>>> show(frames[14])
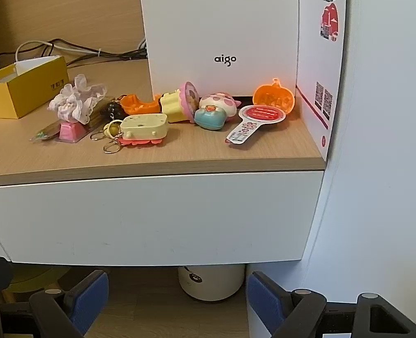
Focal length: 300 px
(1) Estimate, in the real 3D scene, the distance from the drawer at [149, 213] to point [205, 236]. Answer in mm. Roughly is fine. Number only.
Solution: 79
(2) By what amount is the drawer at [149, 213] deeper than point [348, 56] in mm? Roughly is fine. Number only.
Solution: 107
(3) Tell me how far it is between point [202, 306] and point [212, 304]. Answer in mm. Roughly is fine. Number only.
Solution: 38
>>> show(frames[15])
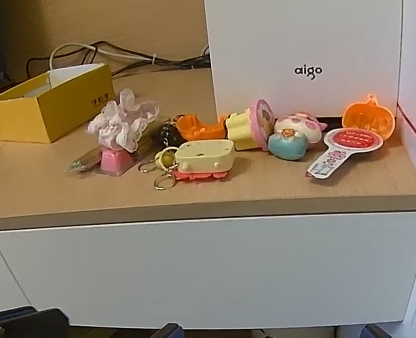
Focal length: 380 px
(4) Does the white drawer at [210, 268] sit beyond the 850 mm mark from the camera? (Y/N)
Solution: N
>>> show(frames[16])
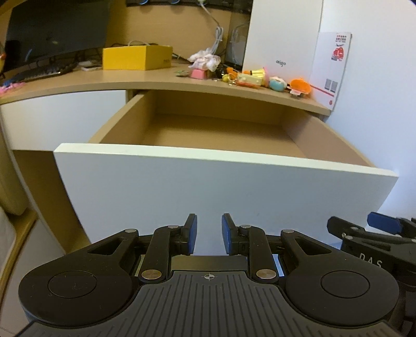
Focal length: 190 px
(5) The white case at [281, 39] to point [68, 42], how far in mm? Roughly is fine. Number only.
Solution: 874
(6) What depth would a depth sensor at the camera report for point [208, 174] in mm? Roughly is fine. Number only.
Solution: 168
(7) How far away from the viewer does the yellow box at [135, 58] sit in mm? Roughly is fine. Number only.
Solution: 476
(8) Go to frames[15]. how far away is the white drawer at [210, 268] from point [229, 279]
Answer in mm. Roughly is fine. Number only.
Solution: 23
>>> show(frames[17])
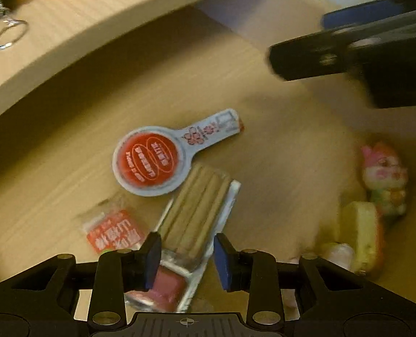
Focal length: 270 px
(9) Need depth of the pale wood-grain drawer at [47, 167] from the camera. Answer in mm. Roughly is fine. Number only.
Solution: 218
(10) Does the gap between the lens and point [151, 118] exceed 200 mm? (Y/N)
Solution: Y
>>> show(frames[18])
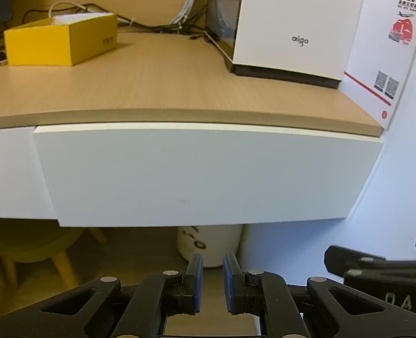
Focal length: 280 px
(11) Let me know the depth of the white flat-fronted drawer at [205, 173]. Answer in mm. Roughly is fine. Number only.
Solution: 367
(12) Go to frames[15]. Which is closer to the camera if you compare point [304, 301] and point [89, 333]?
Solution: point [304, 301]
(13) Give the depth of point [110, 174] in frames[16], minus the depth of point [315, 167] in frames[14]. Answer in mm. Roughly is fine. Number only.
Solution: -177
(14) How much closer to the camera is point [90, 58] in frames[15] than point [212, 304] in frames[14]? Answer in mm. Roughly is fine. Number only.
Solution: 147
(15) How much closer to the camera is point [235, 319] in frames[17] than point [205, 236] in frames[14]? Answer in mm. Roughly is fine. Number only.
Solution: 328
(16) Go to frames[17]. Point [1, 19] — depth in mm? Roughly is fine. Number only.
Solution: 128
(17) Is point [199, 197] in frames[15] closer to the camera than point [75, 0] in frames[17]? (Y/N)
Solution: N
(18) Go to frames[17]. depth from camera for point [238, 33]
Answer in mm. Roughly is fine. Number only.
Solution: 303
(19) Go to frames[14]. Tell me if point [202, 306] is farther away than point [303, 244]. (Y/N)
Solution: Y
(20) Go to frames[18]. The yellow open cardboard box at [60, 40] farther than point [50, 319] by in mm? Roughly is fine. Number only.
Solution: 349
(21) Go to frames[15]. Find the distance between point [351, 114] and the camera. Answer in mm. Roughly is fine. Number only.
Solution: 408
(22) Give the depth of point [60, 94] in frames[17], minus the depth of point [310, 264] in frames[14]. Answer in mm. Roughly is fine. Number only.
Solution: -136
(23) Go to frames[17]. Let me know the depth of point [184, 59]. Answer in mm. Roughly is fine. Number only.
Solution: 282
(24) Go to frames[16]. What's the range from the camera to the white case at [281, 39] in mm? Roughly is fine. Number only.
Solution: 412
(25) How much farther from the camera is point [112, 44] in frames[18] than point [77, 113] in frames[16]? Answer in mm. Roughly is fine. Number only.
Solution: 181
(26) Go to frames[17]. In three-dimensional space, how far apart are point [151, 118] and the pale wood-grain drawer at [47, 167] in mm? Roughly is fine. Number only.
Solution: 108
